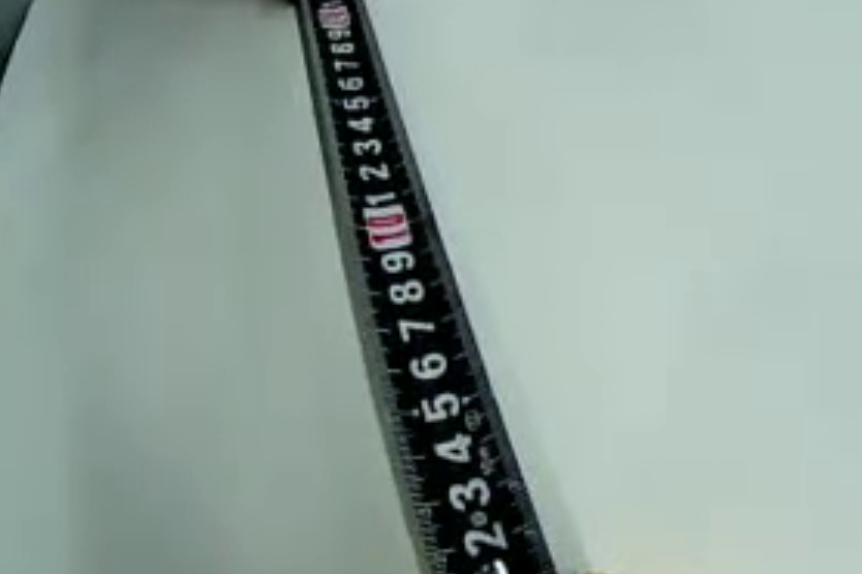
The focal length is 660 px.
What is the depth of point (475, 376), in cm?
14.2
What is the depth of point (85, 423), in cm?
15.3
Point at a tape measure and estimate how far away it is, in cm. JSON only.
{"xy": [488, 563], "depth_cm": 12.0}
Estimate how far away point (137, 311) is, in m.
0.169
